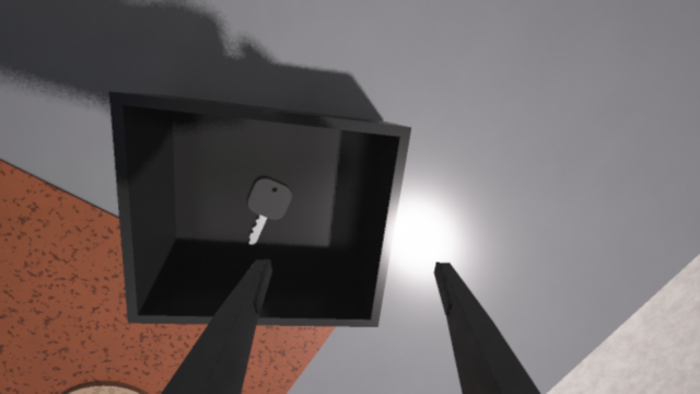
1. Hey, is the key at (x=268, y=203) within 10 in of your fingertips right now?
yes
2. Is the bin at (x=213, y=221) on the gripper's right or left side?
left
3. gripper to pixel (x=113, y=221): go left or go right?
left
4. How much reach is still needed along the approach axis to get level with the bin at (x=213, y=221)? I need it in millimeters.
98 mm
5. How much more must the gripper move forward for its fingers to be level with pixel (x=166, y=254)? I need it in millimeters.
73 mm
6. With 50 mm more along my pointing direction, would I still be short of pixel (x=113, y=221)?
yes
